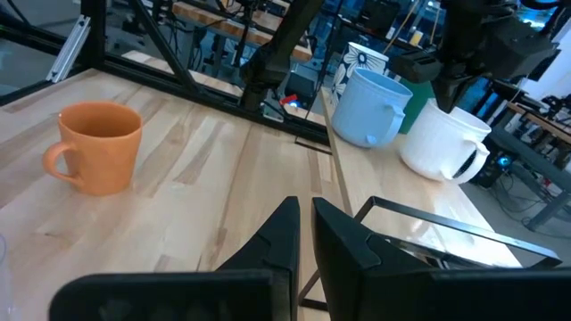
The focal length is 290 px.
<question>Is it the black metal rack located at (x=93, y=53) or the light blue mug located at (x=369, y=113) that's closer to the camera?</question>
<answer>The light blue mug.</answer>
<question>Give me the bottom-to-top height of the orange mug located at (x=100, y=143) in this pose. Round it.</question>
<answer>10 centimetres.</answer>
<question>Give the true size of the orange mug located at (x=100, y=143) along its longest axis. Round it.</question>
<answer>12 centimetres.</answer>
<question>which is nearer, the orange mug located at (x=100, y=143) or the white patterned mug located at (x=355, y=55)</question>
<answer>The orange mug.</answer>
